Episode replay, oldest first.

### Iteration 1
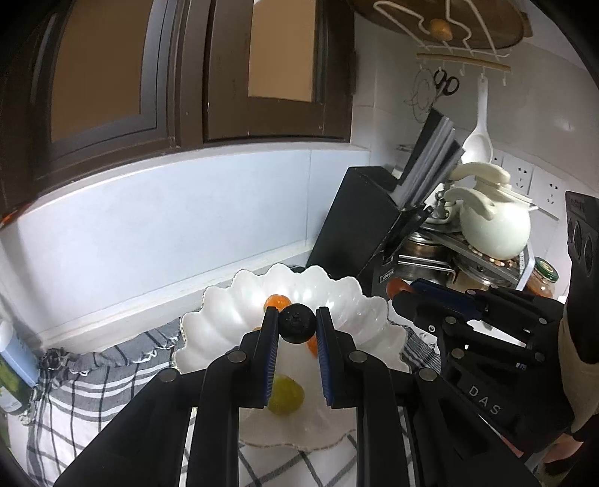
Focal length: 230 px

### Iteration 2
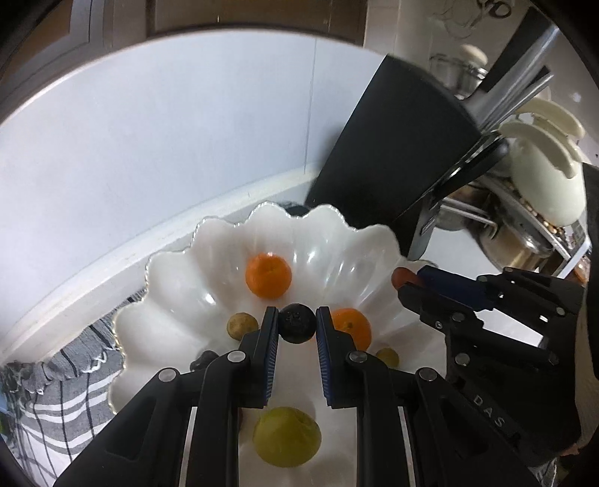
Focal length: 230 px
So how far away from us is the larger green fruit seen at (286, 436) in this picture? 4.4 inches
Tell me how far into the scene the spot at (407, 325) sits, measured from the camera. 7.6 inches
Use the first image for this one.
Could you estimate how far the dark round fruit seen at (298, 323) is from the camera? 4.5 inches
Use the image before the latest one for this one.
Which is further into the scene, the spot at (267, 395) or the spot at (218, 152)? the spot at (218, 152)
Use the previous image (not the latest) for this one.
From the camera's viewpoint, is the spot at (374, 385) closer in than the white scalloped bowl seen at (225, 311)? yes
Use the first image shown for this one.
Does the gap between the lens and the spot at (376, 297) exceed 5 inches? yes
